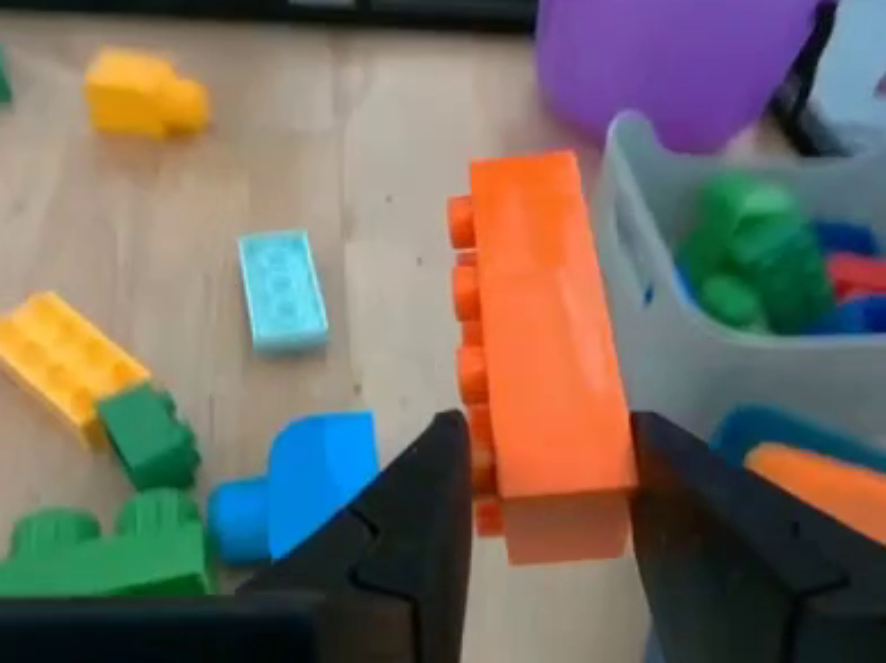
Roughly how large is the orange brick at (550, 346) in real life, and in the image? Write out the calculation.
True size ≈ 6.8 cm
Opposite edges: (541, 154), (561, 561)
Size in the image = √((561 - 541)² + (561 - 154)²) = 407 px
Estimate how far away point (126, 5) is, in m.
0.47
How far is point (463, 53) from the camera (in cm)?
50.9
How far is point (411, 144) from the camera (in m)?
0.43
